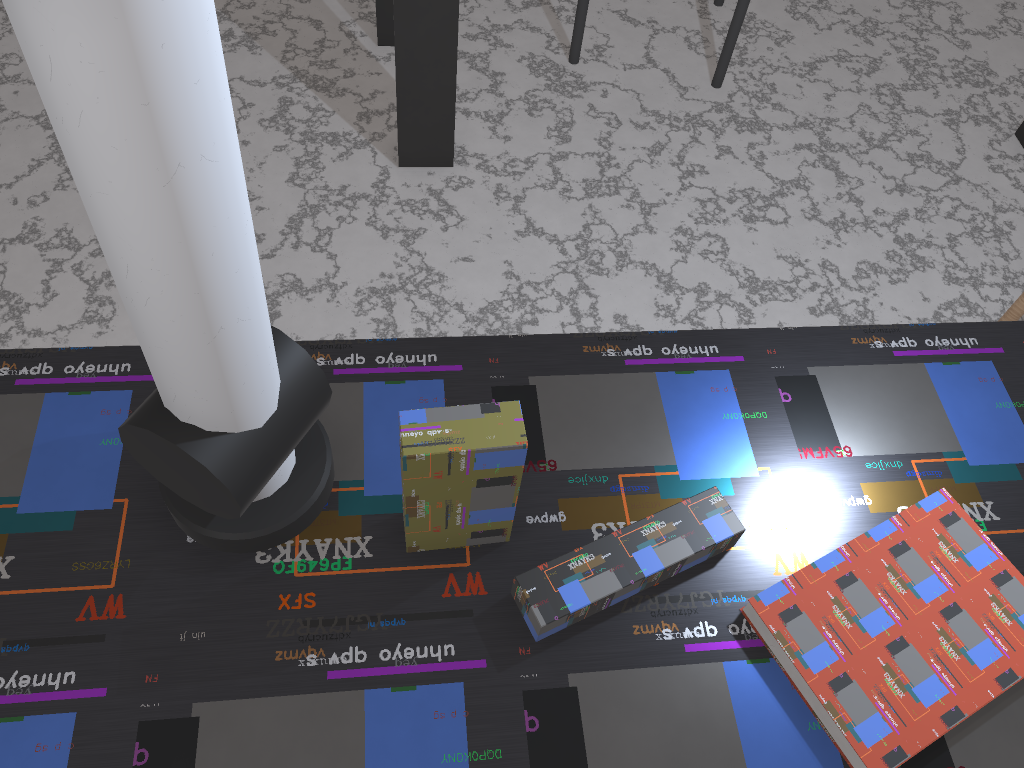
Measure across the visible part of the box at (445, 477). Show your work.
Physical size ≈ 9.0 cm
Edges: (401, 481), (522, 471)
Apparent size = √((522 - 401)² + (481 - 471)²) = 121 px
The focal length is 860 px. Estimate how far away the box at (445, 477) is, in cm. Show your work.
Depth = focal length · physical size / apparent size = 860 · 9.0 / 121 = 64.0 cm
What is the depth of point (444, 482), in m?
0.640
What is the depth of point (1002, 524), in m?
0.802
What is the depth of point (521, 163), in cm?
203.3
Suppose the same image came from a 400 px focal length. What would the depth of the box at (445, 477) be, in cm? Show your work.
Depth = focal length · physical size / apparent size = 400 · 9.0 / 121 = 29.8 cm
